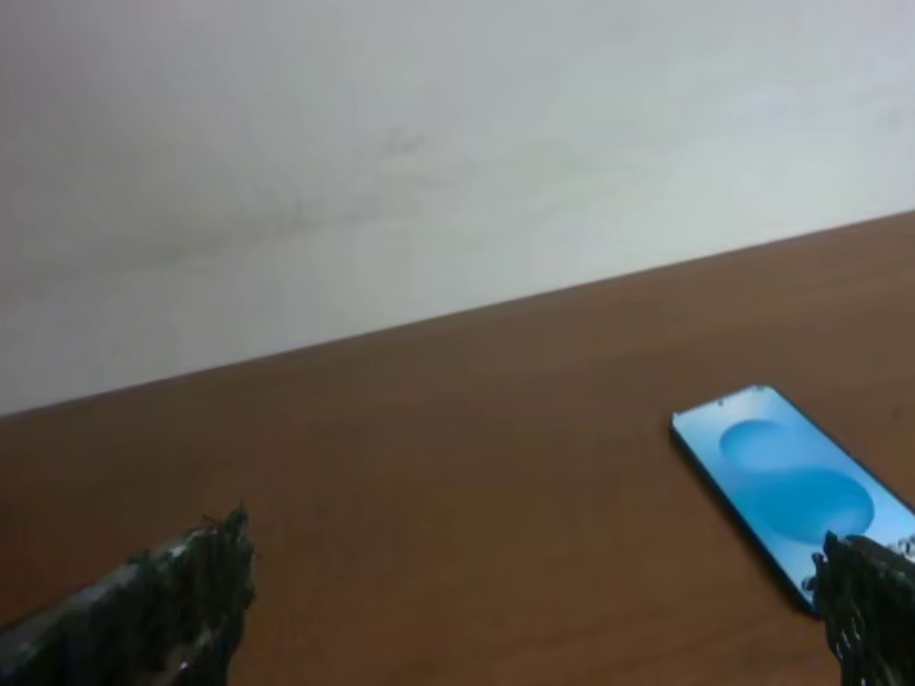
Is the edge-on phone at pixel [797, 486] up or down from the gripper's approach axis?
Down
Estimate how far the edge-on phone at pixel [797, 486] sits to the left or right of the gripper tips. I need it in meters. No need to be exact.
0.14 meters to the right
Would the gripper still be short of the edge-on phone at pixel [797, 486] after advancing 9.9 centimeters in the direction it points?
Yes
